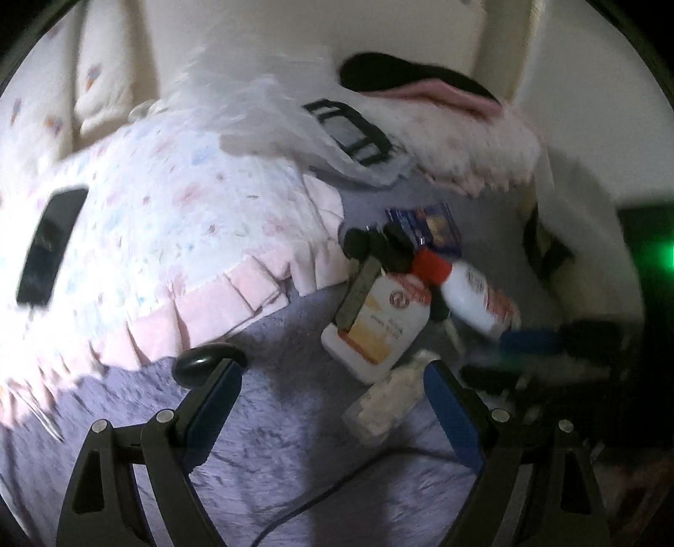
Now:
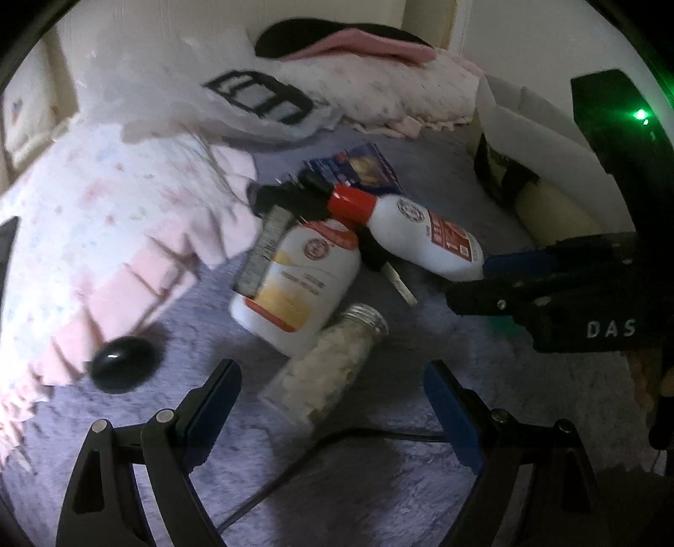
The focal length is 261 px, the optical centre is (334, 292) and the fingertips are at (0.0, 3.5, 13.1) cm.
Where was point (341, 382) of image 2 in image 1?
[404, 409]
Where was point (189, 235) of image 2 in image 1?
[291, 265]
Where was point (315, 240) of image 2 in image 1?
[399, 292]
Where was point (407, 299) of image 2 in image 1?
[458, 349]
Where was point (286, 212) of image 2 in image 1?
[377, 262]
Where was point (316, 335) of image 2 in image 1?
[391, 370]
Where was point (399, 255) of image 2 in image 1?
[461, 316]
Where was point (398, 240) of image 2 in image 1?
[460, 304]
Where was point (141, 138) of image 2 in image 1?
[241, 153]
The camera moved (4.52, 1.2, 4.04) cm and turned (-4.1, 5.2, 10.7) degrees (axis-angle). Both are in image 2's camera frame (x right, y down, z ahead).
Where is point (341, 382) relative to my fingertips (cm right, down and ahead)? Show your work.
In image 1: (404, 409)
Lens distortion: too large to triangulate
Depth ~ 12.3 cm
Right of the camera ~ 0.4 cm
Down from the camera ~ 4.4 cm
From the fingertips = (right, down, depth) - fingertips = (0.4, 4.4, 12.3) - (0.0, 3.5, 13.1) = (0.4, 0.9, -0.8) cm
If I closed now, would that point be between the fingertips? yes
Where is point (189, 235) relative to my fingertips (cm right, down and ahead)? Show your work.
In image 1: (291, 265)
Lens distortion: too large to triangulate
Depth ~ 16.3 cm
Right of the camera ~ -10.4 cm
Down from the camera ~ -4.1 cm
From the fingertips = (right, down, depth) - fingertips = (-10.4, -4.1, 16.3) - (0.0, 3.5, 13.1) = (-10.4, -7.6, 3.2) cm
If I closed now, would that point be between the fingertips? no
